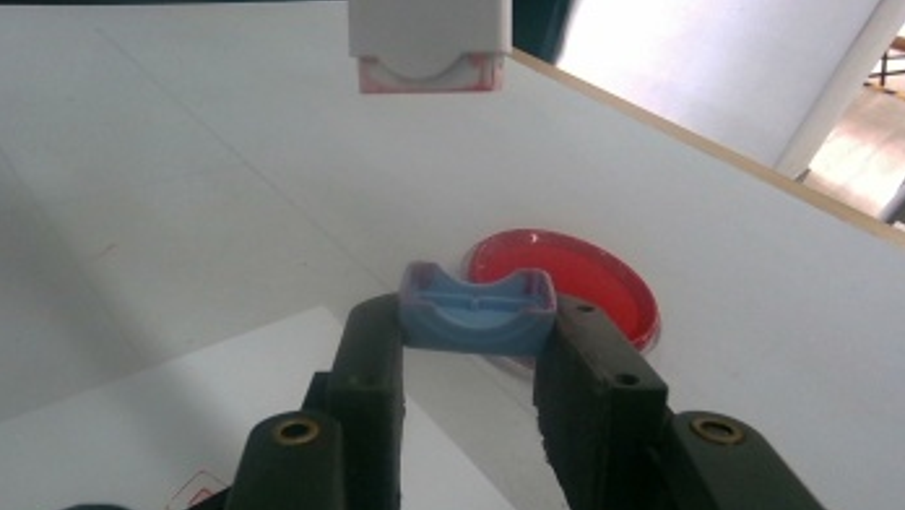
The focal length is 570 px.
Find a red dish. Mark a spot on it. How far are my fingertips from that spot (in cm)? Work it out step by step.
Where the fingertips would meet: at (464, 342), depth ≈ 11.2 cm
Red dish: at (594, 277), depth ≈ 23.2 cm
Ahead = object depth - fingertip depth = 23.2 - 11.2 = 12.0 cm
Right of the fingertips ≈ 6.2 cm
Down from the fingertips ≈ -2.0 cm
Straight-line distance = √(ahead² + right² + down²) = √(12.0² + 6.2² + (-2.0)²) = 13.7 cm
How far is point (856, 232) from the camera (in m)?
0.34
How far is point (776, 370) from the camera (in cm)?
22.8
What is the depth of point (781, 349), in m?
0.24
